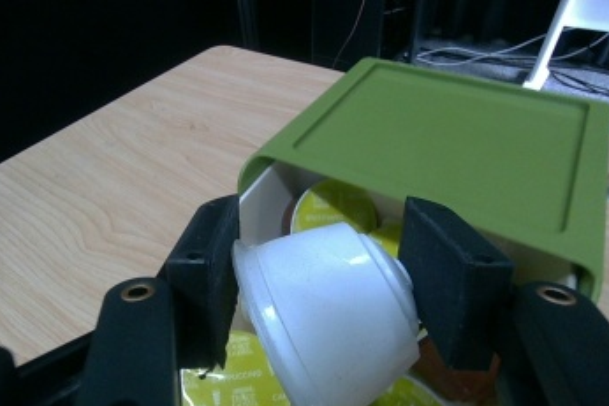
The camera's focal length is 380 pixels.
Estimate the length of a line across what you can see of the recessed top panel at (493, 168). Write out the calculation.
Real size ≈ 13.8 cm
Endpoints: (304, 111), (605, 203)
Apparent size = √((605 − 304)² + (203 − 111)²) = 315 px
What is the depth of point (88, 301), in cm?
28.3
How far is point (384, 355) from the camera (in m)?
0.08
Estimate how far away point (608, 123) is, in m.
0.18
